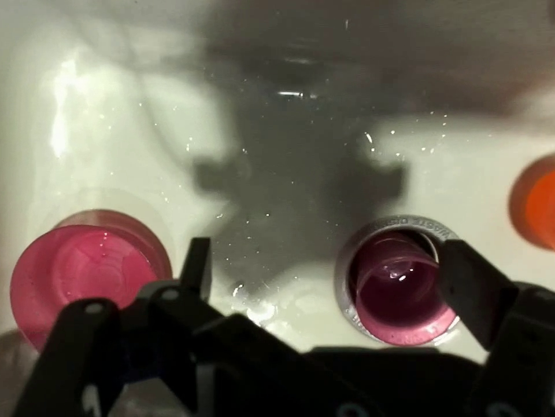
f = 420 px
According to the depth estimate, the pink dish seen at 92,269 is thirty-six centimetres from the camera.
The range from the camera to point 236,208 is thirty-five centimetres.
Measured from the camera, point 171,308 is eleven centimetres away.
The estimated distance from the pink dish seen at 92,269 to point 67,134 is twelve centimetres.
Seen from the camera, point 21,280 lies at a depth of thirty-three centimetres.
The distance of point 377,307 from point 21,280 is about twenty-nine centimetres.
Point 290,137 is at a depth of thirty-four centimetres.
